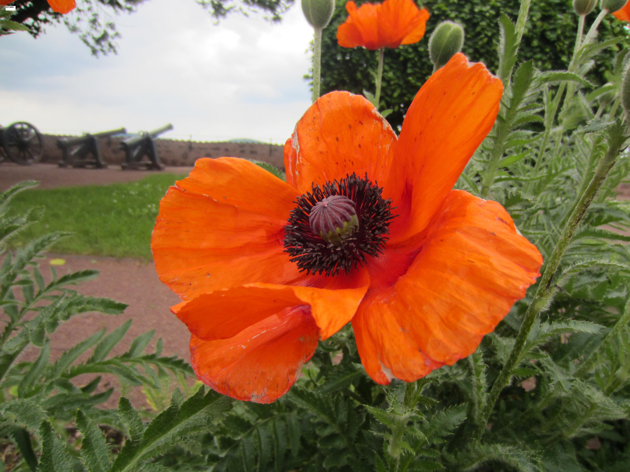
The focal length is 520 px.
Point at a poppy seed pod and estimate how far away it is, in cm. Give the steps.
Pixel: (445, 43)
Edges: (434, 65), (455, 22)
Span in the image = sqrt((455 - 434)^2 + (65 - 22)^2) = 48 px
True span ≈ 2.9 cm
Depth = focal length * true span / span in the image = 520 * 2.9 / 48 = 31.4 cm
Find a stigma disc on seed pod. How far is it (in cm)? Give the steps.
Pixel: (334, 219)
Edges: (315, 233), (353, 201)
Span in the image = sqrt((353 - 315)^2 + (233 - 201)^2) = 50 px
True span ≈ 2.3 cm
Depth = focal length * true span / span in the image = 520 * 2.3 / 50 = 23.9 cm
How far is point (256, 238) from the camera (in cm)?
26.4
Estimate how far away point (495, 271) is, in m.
0.18
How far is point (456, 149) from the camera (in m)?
0.20
